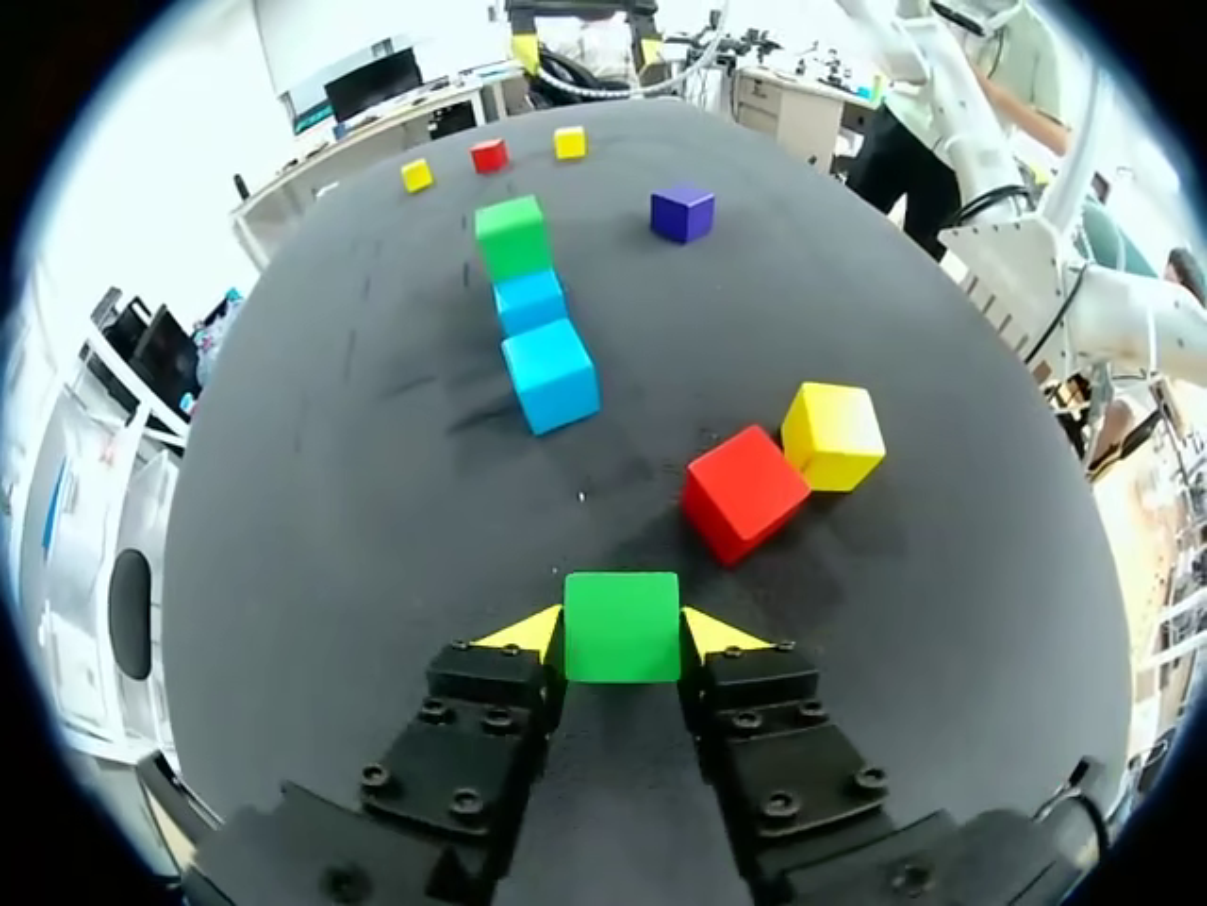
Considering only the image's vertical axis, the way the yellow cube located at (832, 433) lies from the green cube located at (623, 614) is up.
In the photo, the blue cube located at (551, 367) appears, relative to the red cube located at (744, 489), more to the left.
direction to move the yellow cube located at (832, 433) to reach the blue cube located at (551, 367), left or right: left
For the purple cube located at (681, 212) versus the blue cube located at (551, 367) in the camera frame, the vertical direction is up.
